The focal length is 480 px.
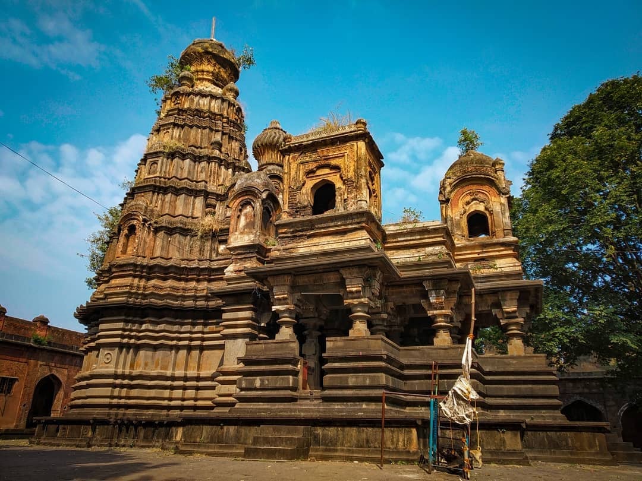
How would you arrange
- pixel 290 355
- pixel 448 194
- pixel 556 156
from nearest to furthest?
pixel 290 355
pixel 448 194
pixel 556 156

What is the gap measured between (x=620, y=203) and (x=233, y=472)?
20129mm

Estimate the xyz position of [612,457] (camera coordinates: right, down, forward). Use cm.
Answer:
(710, 529, 1174)

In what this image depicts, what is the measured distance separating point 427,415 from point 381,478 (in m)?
4.13

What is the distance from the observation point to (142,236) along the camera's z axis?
24.0 metres

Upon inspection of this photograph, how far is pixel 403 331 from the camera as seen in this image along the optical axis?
18.3 m

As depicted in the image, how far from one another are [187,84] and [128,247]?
37.8 ft

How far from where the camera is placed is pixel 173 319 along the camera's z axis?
867 inches

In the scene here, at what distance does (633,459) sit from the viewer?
50.6 ft

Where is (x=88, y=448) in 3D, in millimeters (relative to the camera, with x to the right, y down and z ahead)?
(-8187, 7348, 17016)

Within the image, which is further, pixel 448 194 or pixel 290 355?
pixel 448 194

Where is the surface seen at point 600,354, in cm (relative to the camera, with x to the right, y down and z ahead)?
(1274, 521, 2198)

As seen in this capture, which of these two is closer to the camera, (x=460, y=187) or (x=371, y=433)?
(x=371, y=433)

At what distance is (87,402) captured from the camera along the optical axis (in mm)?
20094

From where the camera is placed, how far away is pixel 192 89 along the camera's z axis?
29.3 metres

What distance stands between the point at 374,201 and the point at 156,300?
11023mm

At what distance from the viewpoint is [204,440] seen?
12.5 m

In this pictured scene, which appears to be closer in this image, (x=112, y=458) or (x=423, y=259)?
(x=112, y=458)

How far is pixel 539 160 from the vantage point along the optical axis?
24984 mm

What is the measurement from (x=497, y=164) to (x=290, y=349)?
1214cm

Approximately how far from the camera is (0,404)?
101 feet

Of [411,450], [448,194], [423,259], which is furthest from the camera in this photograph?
[448,194]

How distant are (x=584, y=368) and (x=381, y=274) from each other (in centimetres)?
2833
